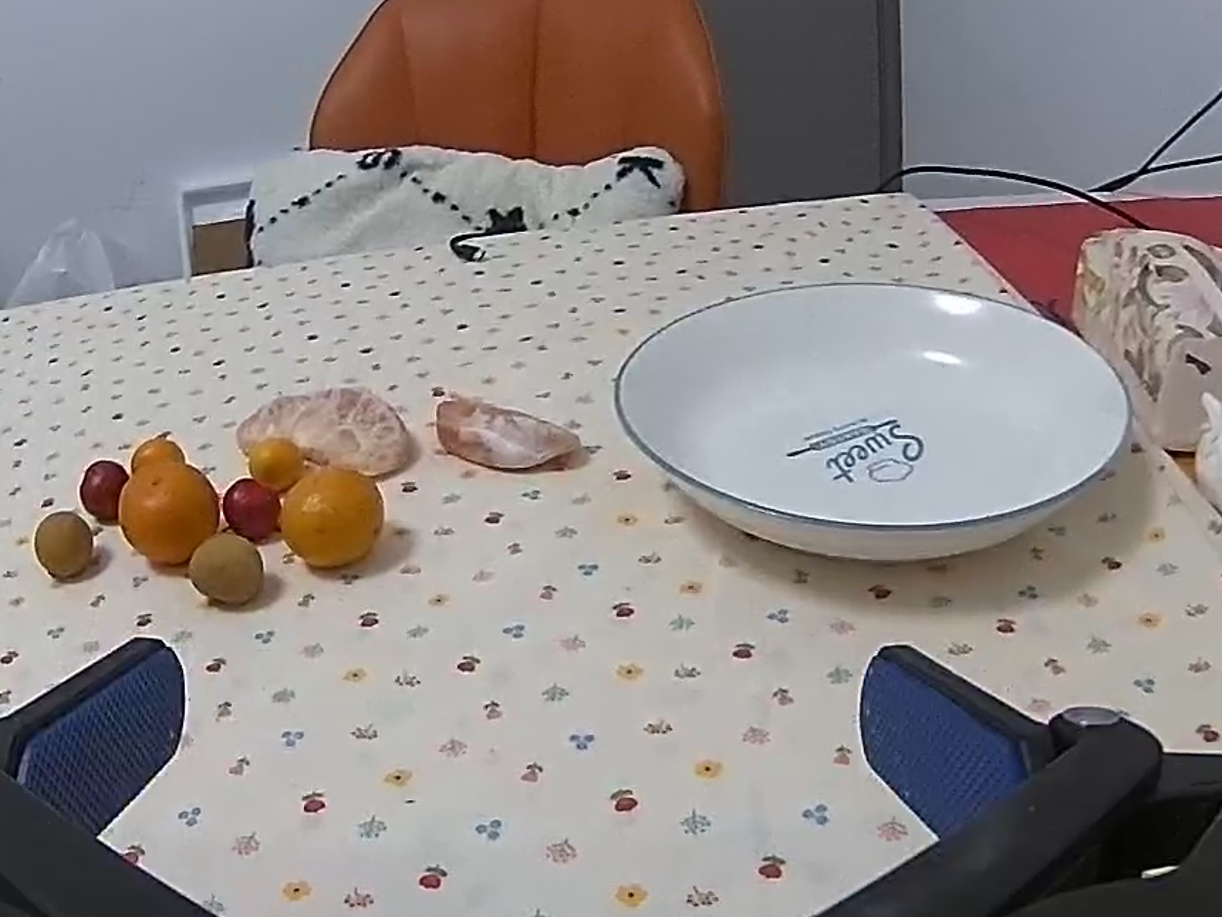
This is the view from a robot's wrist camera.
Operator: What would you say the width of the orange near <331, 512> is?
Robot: about 3.8 centimetres
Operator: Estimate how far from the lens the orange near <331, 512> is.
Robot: about 38.4 centimetres
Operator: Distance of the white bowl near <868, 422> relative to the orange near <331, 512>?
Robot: about 22.7 centimetres
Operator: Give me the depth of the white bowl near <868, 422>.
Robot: about 43.8 centimetres
